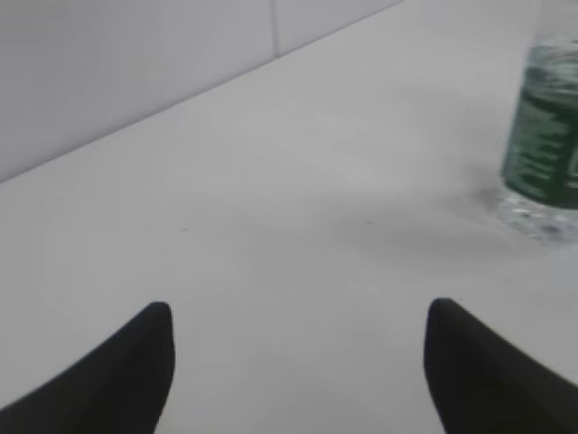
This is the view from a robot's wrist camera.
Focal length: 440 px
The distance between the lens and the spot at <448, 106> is 385 millimeters.
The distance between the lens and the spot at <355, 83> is 439 millimeters.
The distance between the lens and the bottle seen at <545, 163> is 220 millimeters.
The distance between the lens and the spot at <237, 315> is 216 millimeters.
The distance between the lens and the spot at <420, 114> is 375 millimeters.
